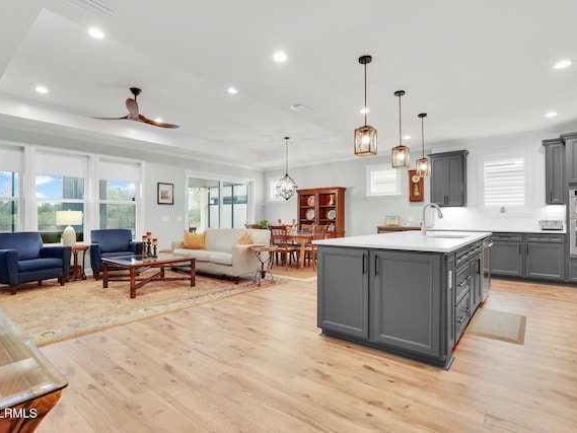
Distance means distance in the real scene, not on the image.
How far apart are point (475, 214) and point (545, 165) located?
136 centimetres

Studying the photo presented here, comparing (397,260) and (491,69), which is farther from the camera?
(491,69)

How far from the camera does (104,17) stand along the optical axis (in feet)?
8.01

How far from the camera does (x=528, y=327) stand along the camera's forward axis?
336 centimetres

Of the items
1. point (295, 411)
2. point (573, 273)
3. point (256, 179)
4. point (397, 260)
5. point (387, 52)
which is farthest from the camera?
point (256, 179)

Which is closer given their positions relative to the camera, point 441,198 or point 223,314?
point 223,314

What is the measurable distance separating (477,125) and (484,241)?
2.49m

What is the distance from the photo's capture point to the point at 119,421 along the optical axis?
5.82 ft

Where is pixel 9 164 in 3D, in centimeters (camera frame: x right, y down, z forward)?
(-464, -86, 529)

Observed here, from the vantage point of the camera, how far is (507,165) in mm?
6160

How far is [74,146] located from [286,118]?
398cm

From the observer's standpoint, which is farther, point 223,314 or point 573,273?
point 573,273

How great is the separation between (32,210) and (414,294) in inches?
241

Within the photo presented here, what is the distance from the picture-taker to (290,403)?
199cm

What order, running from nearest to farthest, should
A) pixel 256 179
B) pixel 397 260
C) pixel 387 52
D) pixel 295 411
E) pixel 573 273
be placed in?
1. pixel 295 411
2. pixel 397 260
3. pixel 387 52
4. pixel 573 273
5. pixel 256 179

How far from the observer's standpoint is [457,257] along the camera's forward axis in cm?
278

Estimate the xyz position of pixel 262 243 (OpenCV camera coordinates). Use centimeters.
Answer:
(-49, 51, 597)

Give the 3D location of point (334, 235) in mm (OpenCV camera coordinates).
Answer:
(1118, 476, 8030)

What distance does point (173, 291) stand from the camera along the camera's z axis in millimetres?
4726

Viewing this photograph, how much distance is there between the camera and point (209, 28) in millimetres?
2653

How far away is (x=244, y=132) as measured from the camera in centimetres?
681

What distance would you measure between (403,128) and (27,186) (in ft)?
21.3

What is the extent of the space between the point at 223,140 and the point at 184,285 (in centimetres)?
375
